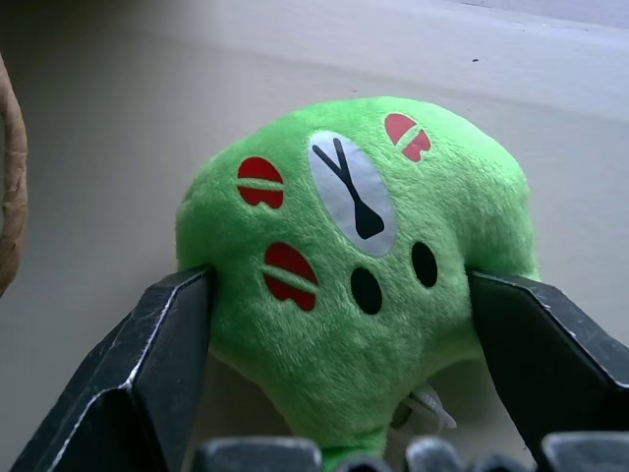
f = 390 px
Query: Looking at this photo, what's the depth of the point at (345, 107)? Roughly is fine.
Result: 10 centimeters
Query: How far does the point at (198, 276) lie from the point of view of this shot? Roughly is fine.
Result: 9 centimeters
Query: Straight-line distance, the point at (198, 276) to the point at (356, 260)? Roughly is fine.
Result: 4 centimeters
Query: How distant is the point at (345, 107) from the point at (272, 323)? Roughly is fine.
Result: 6 centimeters
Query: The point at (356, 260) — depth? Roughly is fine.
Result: 9 centimeters
